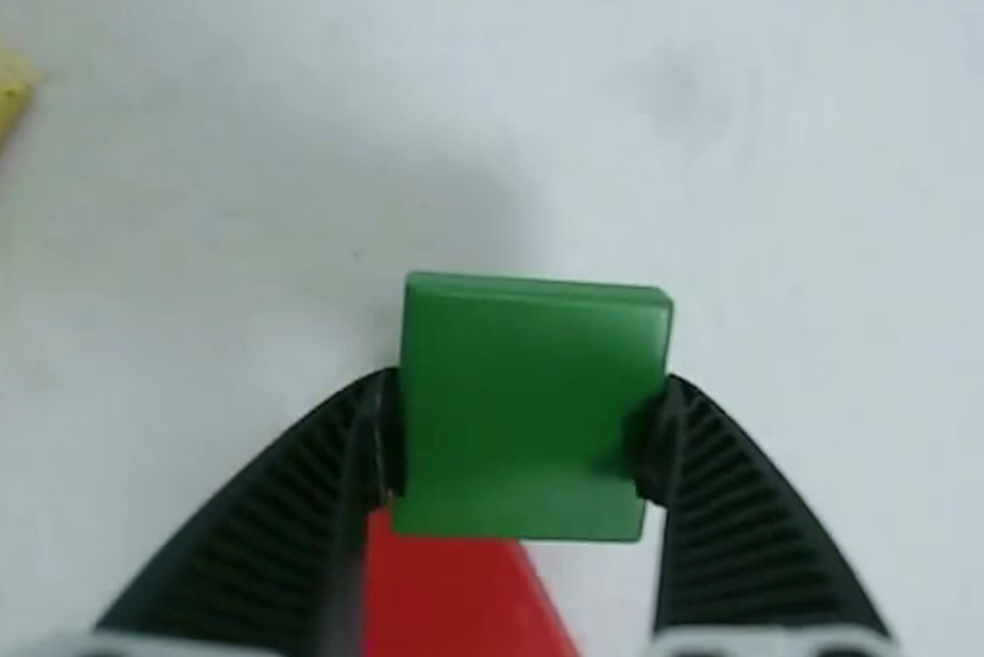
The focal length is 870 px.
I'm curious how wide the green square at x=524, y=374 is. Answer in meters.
0.031
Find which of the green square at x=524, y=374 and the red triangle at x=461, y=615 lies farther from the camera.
red triangle
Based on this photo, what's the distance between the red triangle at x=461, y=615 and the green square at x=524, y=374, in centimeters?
6.9
